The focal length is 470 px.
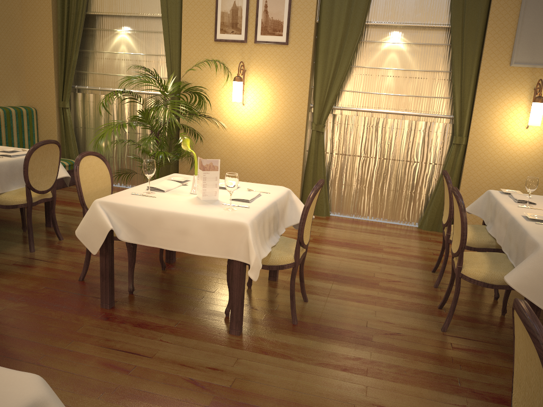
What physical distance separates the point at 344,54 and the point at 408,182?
66.3 inches

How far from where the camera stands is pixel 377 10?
5.29 meters

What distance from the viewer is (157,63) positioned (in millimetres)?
6225

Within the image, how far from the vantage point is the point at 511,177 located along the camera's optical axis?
5183 millimetres

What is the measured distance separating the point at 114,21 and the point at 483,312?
5610 mm

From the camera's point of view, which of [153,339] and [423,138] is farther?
[423,138]

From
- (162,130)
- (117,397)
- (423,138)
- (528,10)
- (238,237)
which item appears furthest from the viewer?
(162,130)

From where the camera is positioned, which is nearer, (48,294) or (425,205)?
(48,294)

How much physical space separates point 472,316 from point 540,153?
2.57 metres

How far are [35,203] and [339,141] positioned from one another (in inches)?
135

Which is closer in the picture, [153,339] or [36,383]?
[36,383]

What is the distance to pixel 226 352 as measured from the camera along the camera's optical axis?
2739 mm

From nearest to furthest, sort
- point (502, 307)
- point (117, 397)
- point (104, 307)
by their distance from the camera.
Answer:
point (117, 397)
point (104, 307)
point (502, 307)

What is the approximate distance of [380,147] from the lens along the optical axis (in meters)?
5.66

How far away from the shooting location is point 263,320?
314 centimetres

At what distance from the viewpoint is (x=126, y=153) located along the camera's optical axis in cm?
657

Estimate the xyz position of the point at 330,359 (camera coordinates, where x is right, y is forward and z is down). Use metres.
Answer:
(0.35, 2.75, 0.91)

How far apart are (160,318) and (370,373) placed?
137 cm

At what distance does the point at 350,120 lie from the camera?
5.69 metres

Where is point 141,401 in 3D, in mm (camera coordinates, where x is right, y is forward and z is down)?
(-627, 2265, 956)

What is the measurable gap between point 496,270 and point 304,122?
3171mm

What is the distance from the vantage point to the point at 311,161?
5.76 meters

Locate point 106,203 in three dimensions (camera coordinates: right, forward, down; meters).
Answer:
(-1.02, 2.92, 0.00)
